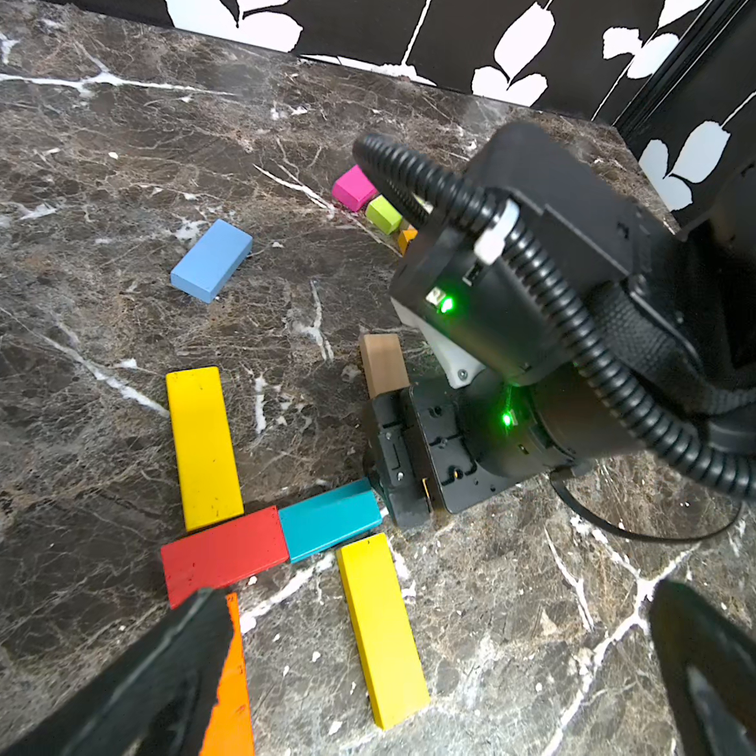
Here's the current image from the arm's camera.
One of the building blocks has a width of three centimetres.
